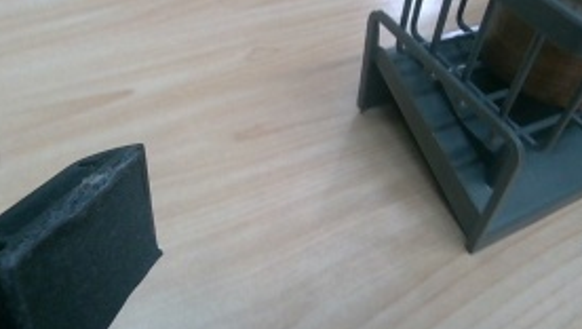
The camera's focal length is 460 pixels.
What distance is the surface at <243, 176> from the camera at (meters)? 0.207
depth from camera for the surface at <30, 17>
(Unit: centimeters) 28.7
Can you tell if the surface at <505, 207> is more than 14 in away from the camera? No
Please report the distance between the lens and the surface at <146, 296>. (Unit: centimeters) 17.1
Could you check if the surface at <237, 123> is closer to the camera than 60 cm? Yes
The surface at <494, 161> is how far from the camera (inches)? 7.1
